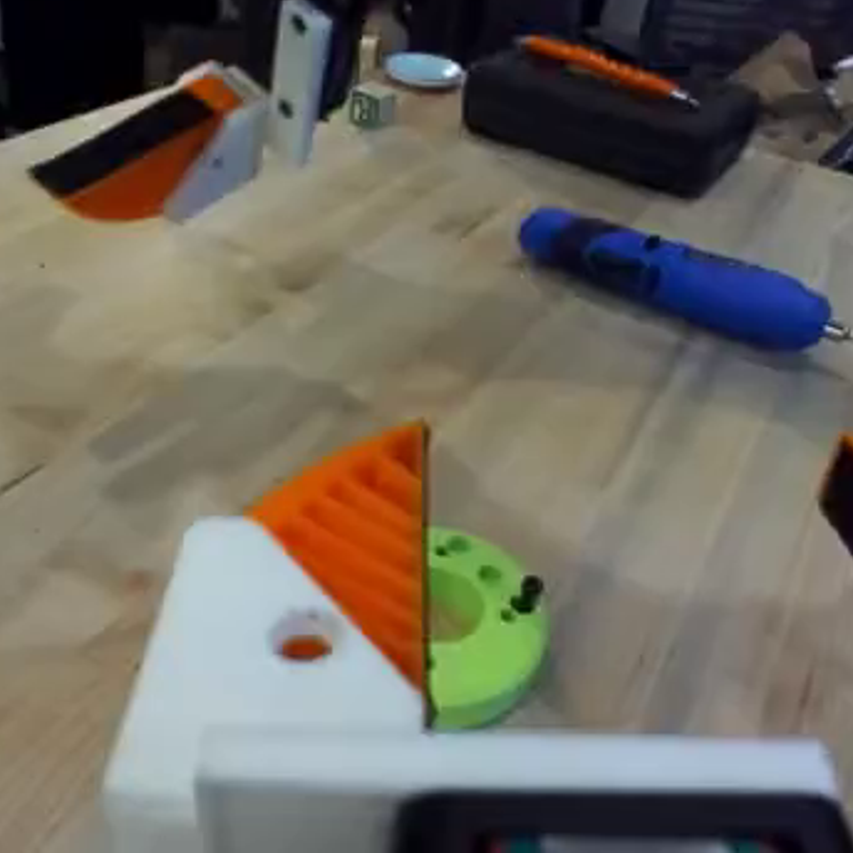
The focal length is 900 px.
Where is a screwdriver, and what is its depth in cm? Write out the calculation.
Location: (683, 278)
Edge pixels: (519, 234), (849, 333)
Apparent size = √((849 - 519)² + (333 - 234)²) = 345 px
Physical size ≈ 22.7 cm
Depth = focal length × physical size / apparent size = 900 × 22.7 / 345 = 59.2 cm
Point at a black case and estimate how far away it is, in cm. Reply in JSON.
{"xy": [608, 110], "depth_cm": 74.8}
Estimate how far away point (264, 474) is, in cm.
43.0
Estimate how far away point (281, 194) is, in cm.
68.5
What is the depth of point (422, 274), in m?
0.607
